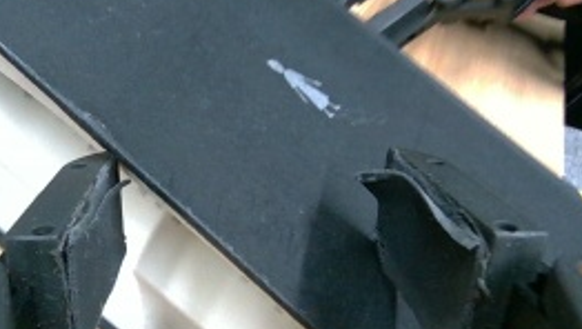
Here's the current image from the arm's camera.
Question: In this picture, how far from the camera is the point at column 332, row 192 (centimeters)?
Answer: Depth: 11.1 cm.

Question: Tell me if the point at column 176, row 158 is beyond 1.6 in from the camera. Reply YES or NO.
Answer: YES

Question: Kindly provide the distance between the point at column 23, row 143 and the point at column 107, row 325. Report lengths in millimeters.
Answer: 56 mm

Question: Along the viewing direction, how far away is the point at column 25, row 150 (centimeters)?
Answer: 11.6 cm, roughly.

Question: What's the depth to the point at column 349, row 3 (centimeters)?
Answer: Close to 24.1 cm.

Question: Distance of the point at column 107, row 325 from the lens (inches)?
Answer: Depth: 5.1 in.

